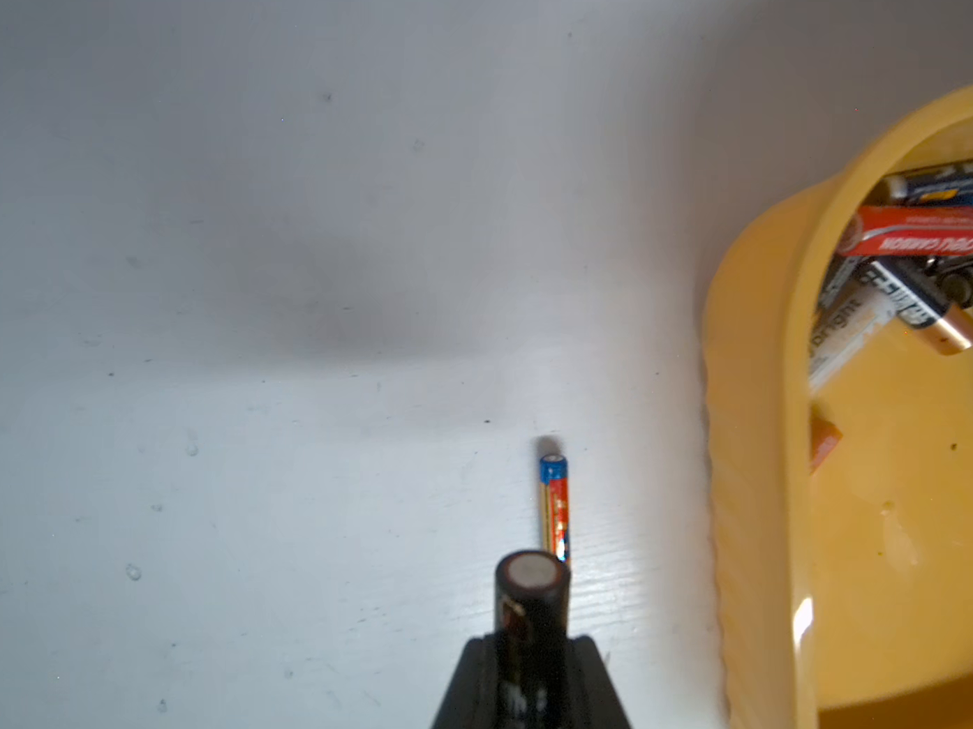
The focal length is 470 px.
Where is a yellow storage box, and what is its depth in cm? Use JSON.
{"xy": [964, 588], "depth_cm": 19.0}
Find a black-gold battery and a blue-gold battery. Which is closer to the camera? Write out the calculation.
Black-gold battery: pixel (532, 574), depth ≈ 8.4 cm
Blue-gold battery: pixel (555, 504), depth ≈ 15.9 cm
Compare the depths: 8.4 < 15.9
Closer: black-gold battery
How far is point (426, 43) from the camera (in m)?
0.14
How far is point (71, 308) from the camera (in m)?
0.14
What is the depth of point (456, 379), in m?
0.16
